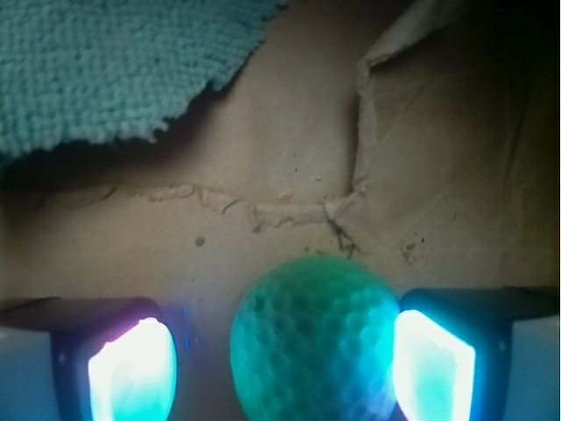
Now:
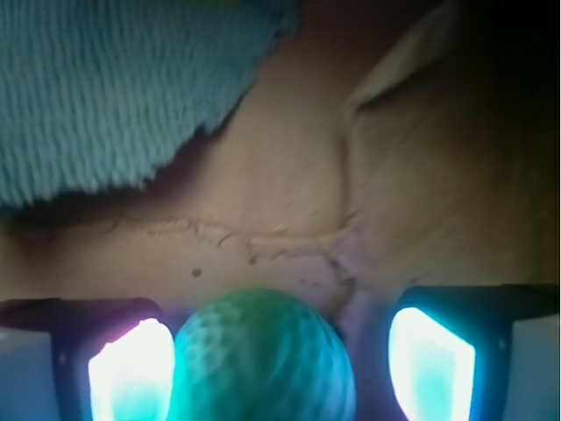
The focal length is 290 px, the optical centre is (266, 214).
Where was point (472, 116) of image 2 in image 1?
moved
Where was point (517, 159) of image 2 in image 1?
moved
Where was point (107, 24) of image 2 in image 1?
out of view
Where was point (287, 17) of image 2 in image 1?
out of view
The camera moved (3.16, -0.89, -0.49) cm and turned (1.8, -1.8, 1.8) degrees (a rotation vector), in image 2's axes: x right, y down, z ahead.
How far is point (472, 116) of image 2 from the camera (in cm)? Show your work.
In image 1: it moved, so can't triangulate
Depth by eye ≈ 7.2 cm
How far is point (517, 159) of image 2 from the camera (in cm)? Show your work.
In image 1: it moved, so can't triangulate
Depth by eye ≈ 7.3 cm
